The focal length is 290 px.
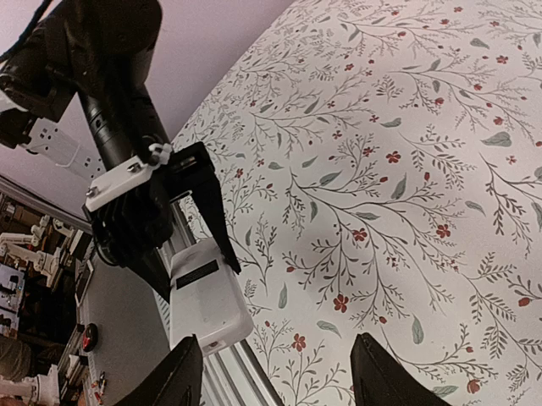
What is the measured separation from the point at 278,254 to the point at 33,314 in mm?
3950

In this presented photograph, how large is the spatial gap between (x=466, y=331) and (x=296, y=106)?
1.295 ft

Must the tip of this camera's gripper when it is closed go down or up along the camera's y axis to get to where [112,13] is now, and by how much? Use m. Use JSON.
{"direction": "up", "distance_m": 0.157}

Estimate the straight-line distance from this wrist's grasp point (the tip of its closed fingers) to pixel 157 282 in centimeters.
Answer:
13.8

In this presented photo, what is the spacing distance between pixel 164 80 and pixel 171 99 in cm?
5.5

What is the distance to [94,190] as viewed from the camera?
0.14 meters

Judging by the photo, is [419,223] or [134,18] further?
[419,223]

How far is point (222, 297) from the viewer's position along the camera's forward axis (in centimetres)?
18.2

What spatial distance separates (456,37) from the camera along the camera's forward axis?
301 millimetres

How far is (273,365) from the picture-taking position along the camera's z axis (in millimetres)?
287

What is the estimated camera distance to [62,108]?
0.595 ft

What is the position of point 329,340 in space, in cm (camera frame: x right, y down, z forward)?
(5.7, 13.8, 26.2)

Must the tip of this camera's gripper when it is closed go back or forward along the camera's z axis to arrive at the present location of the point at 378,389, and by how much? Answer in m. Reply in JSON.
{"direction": "back", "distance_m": 0.024}

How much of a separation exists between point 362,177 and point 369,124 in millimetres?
76

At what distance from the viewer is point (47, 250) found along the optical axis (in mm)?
1122

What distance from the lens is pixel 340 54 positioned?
1.451 feet

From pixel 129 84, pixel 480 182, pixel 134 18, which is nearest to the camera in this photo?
pixel 134 18

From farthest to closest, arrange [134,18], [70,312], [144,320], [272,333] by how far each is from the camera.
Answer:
1. [70,312]
2. [144,320]
3. [272,333]
4. [134,18]

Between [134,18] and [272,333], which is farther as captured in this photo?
[272,333]

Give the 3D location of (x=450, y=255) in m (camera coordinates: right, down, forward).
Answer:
(0.160, 0.049, 0.223)

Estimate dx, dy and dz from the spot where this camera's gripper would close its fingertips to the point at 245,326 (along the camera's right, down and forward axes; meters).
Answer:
(-0.017, 0.019, 0.064)

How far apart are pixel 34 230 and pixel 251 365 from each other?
1243 mm

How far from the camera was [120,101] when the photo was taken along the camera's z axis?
158 millimetres

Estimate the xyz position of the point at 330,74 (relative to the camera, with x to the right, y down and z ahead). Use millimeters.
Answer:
(95, -206, 434)

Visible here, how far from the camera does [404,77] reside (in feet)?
1.10

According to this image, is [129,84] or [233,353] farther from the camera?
[233,353]

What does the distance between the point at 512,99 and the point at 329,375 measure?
351mm
